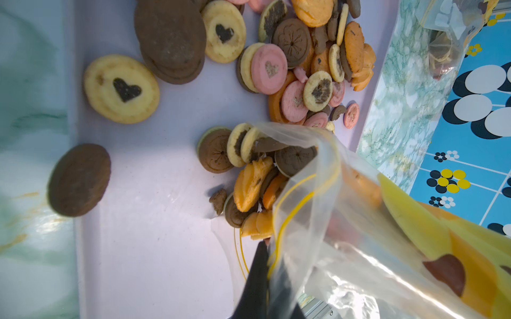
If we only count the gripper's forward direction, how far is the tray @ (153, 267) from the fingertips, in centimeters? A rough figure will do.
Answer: 2
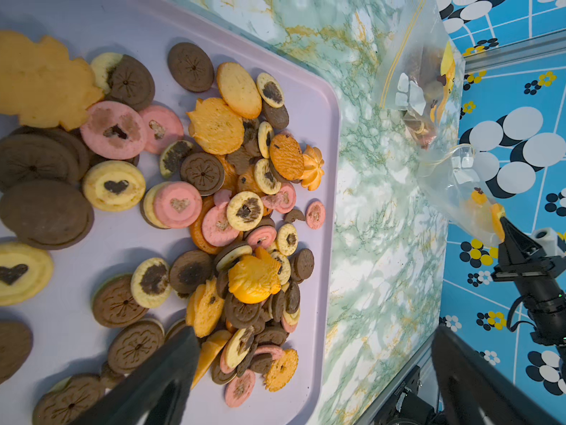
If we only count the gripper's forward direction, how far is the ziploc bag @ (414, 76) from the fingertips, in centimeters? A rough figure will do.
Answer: 37
